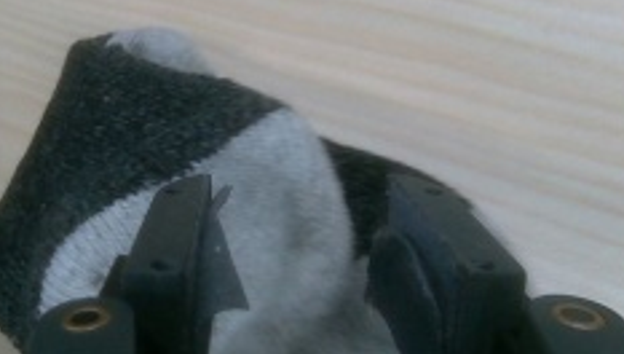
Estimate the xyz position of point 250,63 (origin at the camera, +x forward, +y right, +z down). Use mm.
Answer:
(243, -26, -48)

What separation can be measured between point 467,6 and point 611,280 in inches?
4.36

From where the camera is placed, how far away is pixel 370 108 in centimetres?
22.3

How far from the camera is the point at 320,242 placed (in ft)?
0.562

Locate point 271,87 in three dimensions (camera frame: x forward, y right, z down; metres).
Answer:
(0.236, -0.017, -0.036)

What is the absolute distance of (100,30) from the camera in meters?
0.269

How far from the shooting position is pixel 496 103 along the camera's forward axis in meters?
0.213

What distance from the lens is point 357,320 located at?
173 millimetres

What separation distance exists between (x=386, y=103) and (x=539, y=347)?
0.164 m

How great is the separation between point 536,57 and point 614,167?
4.7cm

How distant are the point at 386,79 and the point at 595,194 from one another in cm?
8.1

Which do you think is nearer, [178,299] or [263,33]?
[178,299]

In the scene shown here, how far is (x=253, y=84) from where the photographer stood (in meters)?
0.238

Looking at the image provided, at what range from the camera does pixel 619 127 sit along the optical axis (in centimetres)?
20.0

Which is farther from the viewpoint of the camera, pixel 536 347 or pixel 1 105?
pixel 1 105

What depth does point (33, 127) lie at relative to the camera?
25.5cm

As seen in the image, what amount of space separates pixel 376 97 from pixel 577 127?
0.068 metres

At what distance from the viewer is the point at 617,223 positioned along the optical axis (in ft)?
0.620

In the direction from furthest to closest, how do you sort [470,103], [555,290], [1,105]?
[1,105] > [470,103] > [555,290]

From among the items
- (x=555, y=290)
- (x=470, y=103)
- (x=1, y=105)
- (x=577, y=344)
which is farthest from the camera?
(x=1, y=105)

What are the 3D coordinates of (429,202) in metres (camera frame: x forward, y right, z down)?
(0.091, 0.017, 0.004)

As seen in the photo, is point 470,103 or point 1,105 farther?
point 1,105

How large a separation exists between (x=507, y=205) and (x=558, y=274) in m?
0.026
